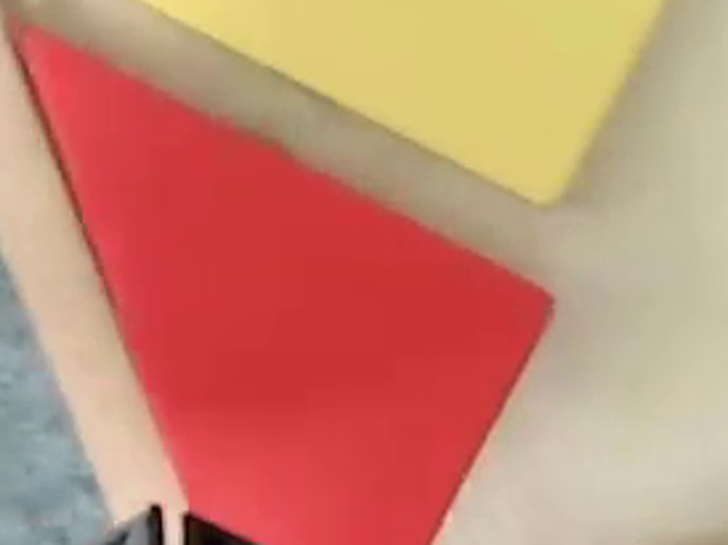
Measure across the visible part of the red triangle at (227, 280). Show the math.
Actual size ≈ 3.6 cm
Edges: (154, 420), (293, 156)
Size in the image = √((293 − 154)² + (420 − 156)²) = 298 px
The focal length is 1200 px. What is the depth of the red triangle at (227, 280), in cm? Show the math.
Distance from the camera = focal length × actual size ÷ size in the image = 1200 × 3.6 ÷ 298 = 14.5 cm
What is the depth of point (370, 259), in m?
0.14
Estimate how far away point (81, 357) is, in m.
0.15
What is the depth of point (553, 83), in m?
0.13
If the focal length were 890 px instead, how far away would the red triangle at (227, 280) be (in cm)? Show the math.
Distance from the camera = focal length × actual size ÷ size in the image = 890 × 3.6 ÷ 298 = 10.8 cm
